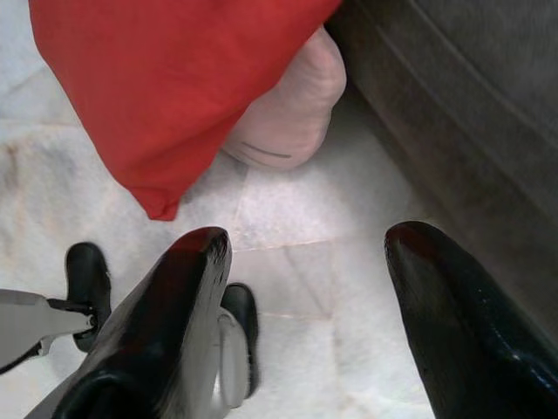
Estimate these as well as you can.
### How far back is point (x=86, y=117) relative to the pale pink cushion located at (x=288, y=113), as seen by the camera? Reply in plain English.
11 cm behind.

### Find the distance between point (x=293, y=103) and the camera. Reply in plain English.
37 cm from the camera.

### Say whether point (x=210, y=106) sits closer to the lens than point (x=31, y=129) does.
yes

